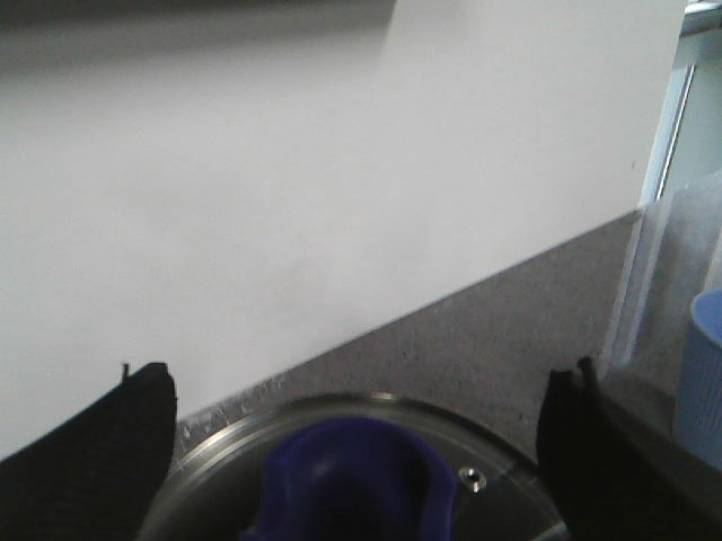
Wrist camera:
Of the spot at (661,250) and the spot at (68,500), the one farther from the camera is the spot at (661,250).
The range from the camera to the spot at (204,503) is 0.22 meters.
The camera's distance to the spot at (318,24) comes out to 0.36 meters.
distance from the spot at (204,503) to the spot at (318,24) is roughly 0.28 meters
The z-distance from the camera to the spot at (605,273) is 0.60 meters.
From where the picture was taken, the spot at (420,123) is about 0.44 meters away.
The spot at (636,424) appears at a camera distance of 0.09 meters.
